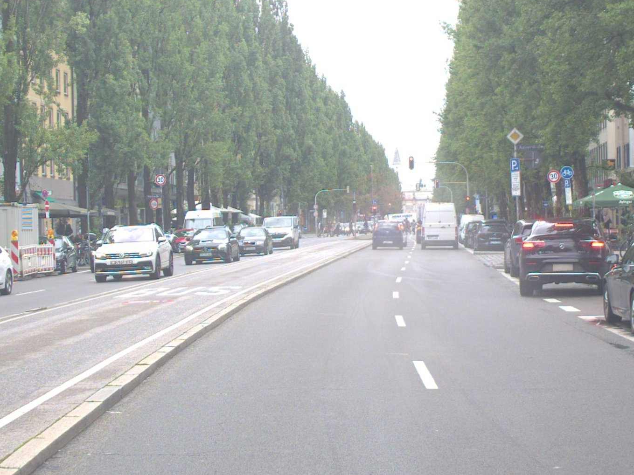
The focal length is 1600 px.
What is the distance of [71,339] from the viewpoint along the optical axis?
19631 millimetres

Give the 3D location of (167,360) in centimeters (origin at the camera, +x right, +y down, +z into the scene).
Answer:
(-154, 126, 1645)

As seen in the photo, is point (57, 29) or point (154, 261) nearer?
point (154, 261)

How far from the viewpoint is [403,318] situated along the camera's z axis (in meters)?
25.1

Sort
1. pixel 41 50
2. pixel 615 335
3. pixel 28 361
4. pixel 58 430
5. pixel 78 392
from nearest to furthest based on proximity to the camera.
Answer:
pixel 58 430 < pixel 78 392 < pixel 28 361 < pixel 615 335 < pixel 41 50

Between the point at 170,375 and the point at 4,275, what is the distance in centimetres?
2300

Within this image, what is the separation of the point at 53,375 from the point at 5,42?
47.9 meters

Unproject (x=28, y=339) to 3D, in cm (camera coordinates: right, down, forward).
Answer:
(-359, 126, 1980)

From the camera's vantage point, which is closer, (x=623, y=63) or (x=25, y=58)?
(x=623, y=63)

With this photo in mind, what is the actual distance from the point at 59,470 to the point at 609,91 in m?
42.7

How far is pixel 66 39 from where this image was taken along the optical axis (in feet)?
243

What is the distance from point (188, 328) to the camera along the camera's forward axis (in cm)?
2137

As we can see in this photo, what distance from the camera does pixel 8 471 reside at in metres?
9.25

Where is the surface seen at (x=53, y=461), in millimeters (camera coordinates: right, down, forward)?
(-1632, 1381, 9872)

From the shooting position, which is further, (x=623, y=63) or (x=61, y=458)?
(x=623, y=63)

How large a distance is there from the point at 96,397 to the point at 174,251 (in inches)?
1333

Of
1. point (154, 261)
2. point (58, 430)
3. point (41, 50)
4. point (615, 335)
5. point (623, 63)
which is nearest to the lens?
point (58, 430)

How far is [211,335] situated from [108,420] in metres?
8.90

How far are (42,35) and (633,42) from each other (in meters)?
37.0

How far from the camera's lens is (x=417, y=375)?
1599 cm

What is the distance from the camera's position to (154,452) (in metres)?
10.5

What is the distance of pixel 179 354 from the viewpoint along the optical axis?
1746 centimetres

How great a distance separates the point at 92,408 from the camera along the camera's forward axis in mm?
12472
